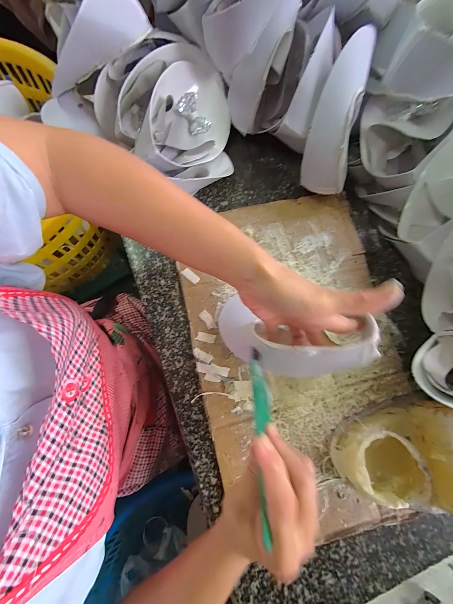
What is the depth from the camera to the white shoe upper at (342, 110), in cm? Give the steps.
Opposite edges: (360, 28), (323, 195)
Real size parallel to the image plane ≈ 22.6 cm
Size in the image = √((360 - 323)² + (195 - 28)²) = 171 px
Focal length ≈ 230 px
Distance = focal length · real size / size in the image = 230 · 22.6 / 171 = 30.4 cm
